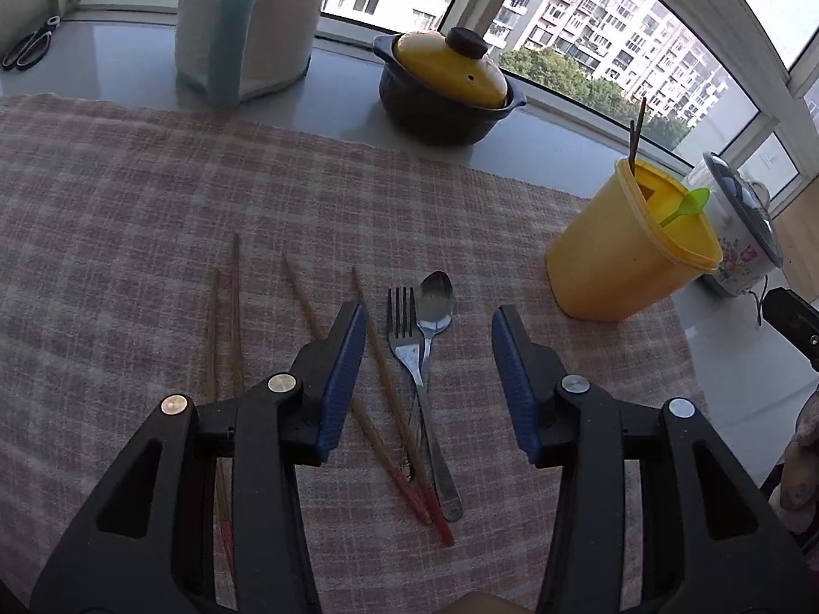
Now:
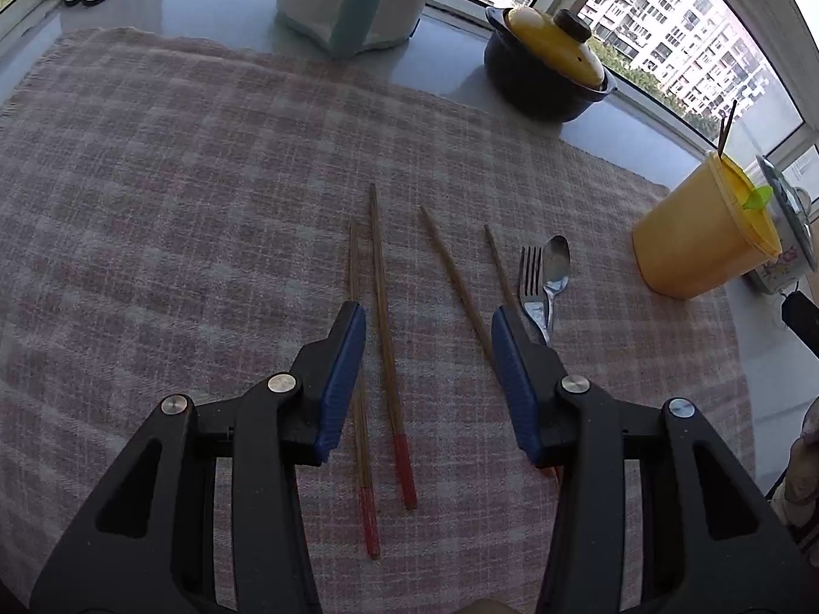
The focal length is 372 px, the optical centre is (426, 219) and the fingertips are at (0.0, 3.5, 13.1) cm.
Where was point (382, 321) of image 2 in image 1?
[237, 367]
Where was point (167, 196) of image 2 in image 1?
[67, 255]
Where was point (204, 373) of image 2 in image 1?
[93, 409]
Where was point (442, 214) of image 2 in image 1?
[306, 259]
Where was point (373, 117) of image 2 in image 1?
[248, 166]
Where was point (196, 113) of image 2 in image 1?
[93, 176]
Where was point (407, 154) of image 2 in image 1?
[277, 200]
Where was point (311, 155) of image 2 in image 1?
[185, 210]
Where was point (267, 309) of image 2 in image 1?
[139, 355]
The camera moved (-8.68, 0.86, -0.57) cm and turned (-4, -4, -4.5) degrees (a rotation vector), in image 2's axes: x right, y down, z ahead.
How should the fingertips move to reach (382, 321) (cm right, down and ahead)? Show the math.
Same point in image 1: (237, 367)
Lens distortion: too large to triangulate
Estimated depth ~ 22.0 cm
Right of the camera ~ -2.7 cm
Down from the camera ~ 6.3 cm
Offset = (right, down, depth) - fingertips = (-2.7, 6.3, 22.0) - (0.0, 3.5, 13.1) = (-2.7, 2.8, 8.9) cm
Between the fingers? no
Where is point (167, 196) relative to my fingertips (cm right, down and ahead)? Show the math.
Same point in image 1: (67, 255)
Lens distortion: too large to triangulate
Estimated depth ~ 20.3 cm
Right of the camera ~ -17.2 cm
Down from the camera ~ -1.5 cm
Offset = (right, down, depth) - fingertips = (-17.2, -1.5, 20.3) - (0.0, 3.5, 13.1) = (-17.2, -5.0, 7.2) cm
Between the fingers? no
